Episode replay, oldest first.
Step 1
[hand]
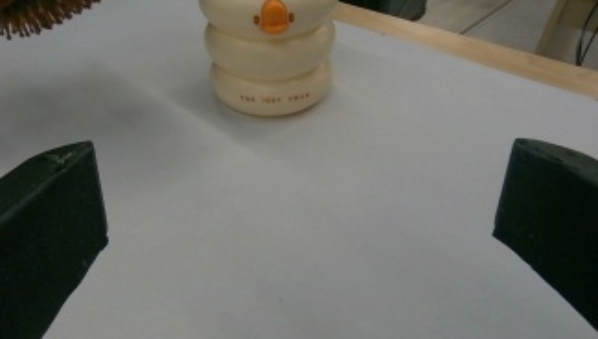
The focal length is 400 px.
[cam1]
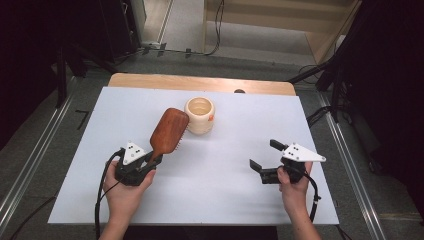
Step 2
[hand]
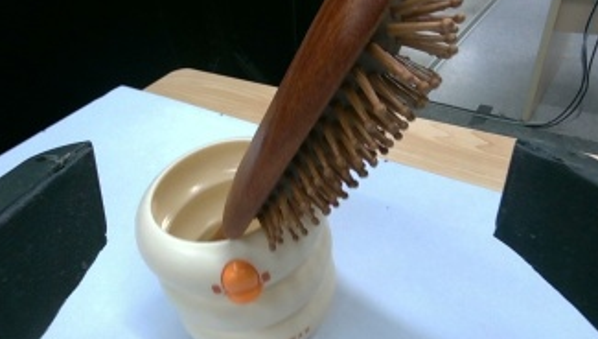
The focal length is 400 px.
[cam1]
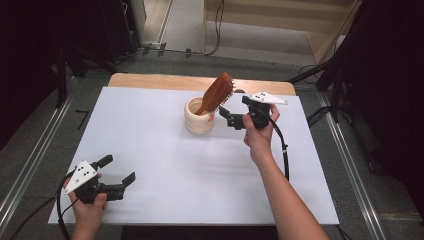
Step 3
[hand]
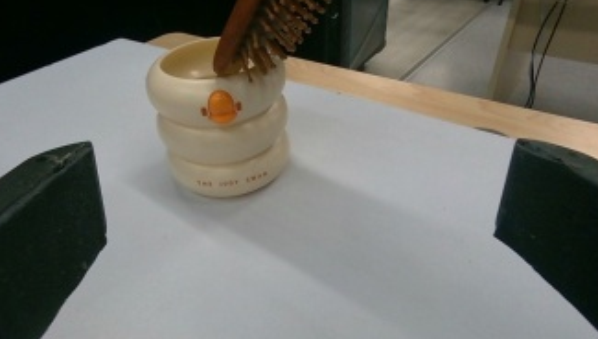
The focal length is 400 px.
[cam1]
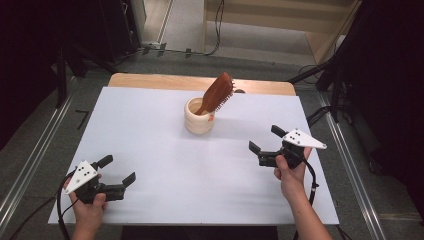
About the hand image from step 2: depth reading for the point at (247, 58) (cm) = 140.1
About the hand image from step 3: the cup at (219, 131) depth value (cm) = 27.6
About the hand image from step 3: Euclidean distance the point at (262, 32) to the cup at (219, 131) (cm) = 7.6
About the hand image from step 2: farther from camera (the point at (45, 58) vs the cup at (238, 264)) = point at (45, 58)
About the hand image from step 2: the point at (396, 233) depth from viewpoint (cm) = 29.7
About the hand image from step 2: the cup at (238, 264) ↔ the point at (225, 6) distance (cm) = 126.7
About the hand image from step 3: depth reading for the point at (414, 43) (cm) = 246.6
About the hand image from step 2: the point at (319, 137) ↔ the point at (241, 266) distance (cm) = 7.8
